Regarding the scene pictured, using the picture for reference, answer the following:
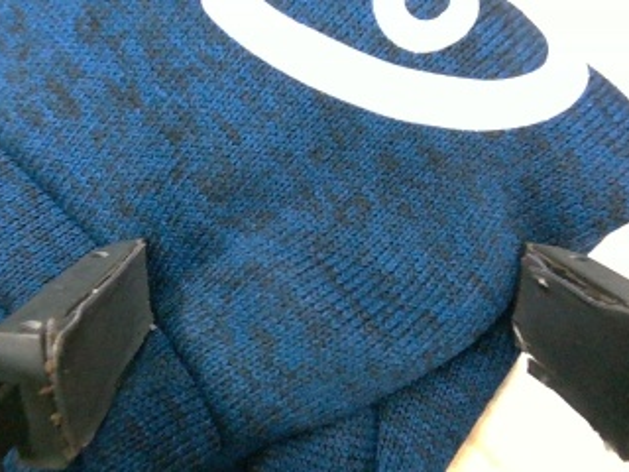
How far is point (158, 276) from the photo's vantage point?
0.307 feet

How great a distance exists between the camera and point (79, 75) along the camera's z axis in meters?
0.111

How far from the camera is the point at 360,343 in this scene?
0.289 ft

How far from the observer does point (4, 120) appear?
0.355 feet

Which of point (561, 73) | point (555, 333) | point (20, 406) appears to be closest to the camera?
point (20, 406)

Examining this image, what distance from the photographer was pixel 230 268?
9.3 cm

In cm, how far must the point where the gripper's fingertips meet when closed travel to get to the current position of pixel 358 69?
5.4

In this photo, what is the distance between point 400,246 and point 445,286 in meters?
0.012

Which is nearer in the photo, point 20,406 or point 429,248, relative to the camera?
point 20,406

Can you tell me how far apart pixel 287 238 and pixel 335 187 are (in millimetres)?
16

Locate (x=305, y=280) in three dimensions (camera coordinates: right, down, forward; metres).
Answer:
(-0.002, 0.009, 0.090)

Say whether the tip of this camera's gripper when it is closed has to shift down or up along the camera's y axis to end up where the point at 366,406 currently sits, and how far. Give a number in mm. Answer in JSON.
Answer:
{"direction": "down", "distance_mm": 29}

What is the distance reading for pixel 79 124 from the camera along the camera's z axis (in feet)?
0.354

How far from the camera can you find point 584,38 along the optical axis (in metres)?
0.141

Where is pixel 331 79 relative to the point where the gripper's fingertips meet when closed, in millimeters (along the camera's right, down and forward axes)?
(1, -50, 1)

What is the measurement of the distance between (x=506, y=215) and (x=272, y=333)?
0.188 ft

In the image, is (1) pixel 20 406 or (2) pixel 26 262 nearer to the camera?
(1) pixel 20 406

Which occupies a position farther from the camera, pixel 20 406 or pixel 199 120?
pixel 199 120

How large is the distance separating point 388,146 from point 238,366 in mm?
65

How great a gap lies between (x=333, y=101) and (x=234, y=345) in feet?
0.217

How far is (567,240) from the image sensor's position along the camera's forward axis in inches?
3.84

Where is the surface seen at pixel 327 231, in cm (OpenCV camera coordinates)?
(0.3, -0.1, 9.4)

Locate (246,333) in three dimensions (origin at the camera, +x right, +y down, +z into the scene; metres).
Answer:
(-0.014, 0.020, 0.088)

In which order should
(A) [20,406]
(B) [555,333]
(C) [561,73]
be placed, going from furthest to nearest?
1. (C) [561,73]
2. (B) [555,333]
3. (A) [20,406]

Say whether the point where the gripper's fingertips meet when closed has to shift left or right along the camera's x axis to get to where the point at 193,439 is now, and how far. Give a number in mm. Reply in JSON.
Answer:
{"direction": "left", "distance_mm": 28}

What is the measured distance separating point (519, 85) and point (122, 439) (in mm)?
123

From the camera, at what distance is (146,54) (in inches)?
4.46
